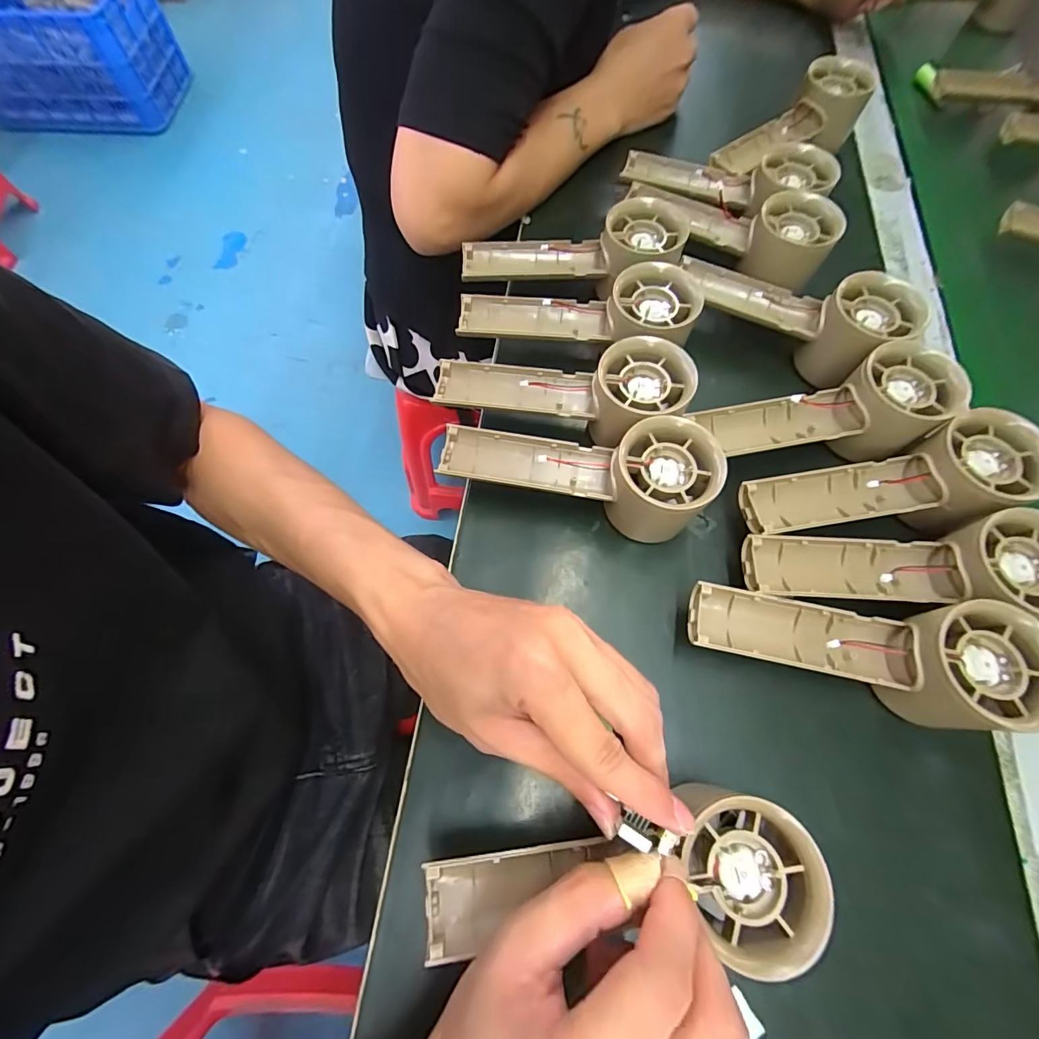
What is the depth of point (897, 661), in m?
0.20
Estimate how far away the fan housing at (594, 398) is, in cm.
29.3
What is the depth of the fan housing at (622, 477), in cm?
28.0
